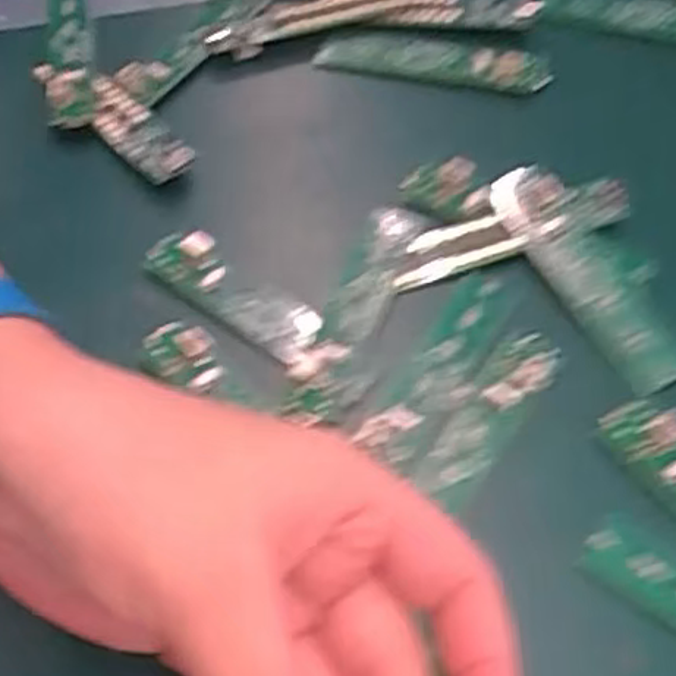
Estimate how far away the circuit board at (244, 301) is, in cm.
31.3
